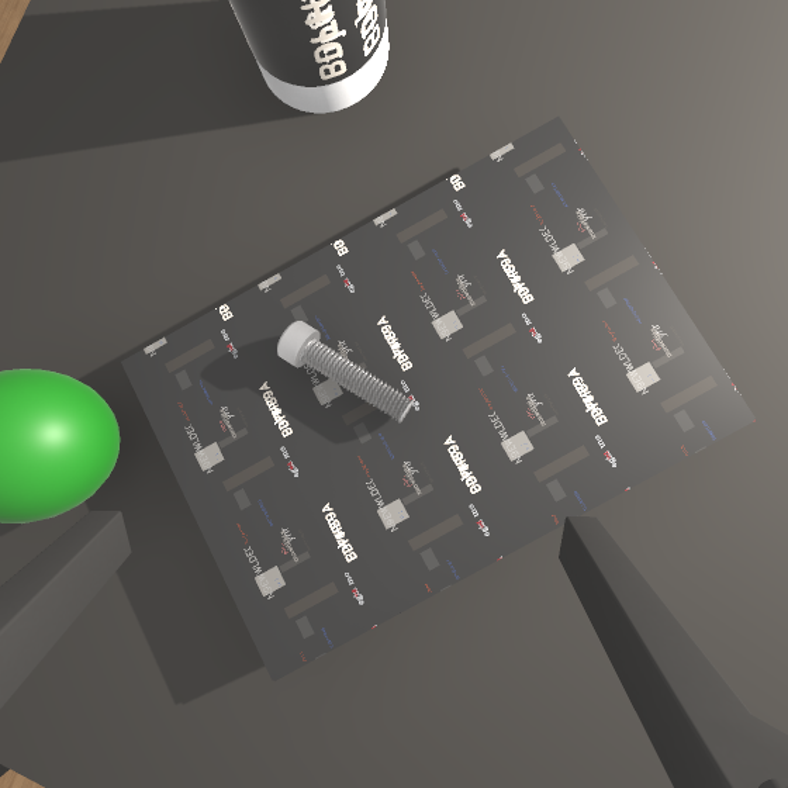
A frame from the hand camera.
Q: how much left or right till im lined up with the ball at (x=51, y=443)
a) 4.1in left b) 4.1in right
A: a)
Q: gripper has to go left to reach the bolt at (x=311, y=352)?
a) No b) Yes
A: b)
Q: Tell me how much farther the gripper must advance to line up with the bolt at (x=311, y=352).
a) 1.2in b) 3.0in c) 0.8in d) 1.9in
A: b)
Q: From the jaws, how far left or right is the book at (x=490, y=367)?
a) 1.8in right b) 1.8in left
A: a)
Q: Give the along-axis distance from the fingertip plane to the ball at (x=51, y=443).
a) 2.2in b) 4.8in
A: a)
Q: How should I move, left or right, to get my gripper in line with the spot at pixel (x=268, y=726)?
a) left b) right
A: a)
